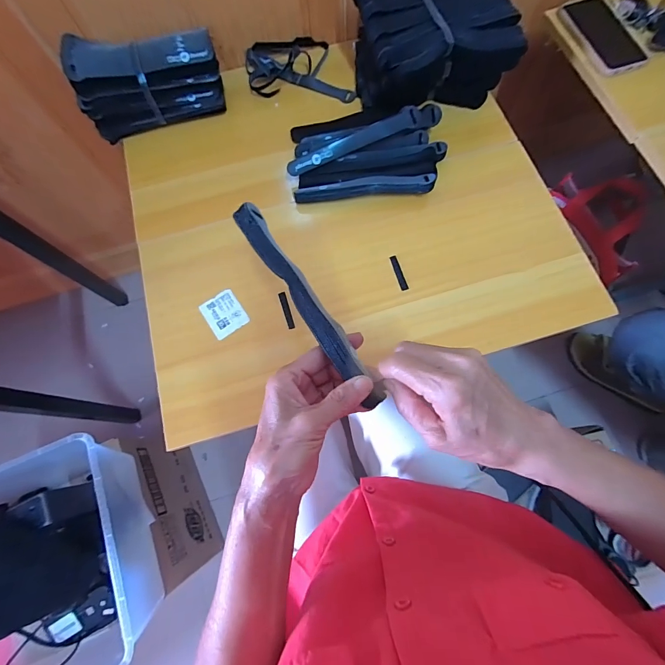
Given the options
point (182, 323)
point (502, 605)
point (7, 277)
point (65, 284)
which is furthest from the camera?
point (65, 284)

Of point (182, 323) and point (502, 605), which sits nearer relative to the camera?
point (502, 605)

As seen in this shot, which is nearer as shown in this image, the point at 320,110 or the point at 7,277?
the point at 320,110

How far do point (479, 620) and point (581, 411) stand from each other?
0.83m

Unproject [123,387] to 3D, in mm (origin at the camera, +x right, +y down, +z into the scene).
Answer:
(-641, 167, 1073)

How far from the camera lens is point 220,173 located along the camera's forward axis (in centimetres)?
59.6

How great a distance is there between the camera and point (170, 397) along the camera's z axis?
1.441 feet

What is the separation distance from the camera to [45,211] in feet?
2.54

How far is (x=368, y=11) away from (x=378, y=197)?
0.24 meters

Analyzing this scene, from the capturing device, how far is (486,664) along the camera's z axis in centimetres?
19.1

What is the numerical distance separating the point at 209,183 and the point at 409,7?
0.39 metres

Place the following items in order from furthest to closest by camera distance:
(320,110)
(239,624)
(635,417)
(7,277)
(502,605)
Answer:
(7,277)
(635,417)
(320,110)
(239,624)
(502,605)

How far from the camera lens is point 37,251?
75.4 centimetres

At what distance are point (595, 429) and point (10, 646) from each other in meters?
1.10

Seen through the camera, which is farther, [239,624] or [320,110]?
[320,110]

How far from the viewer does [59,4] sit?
478 millimetres

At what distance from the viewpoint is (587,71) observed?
575mm

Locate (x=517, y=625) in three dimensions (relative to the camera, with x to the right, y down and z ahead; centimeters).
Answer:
(11.1, 17.6, 21.0)

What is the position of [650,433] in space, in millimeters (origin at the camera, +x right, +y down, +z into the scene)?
(745, 238, 822)

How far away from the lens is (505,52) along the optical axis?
0.49m

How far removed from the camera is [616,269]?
2.248 ft

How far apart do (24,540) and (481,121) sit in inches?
35.18

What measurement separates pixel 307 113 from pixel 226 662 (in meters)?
0.69
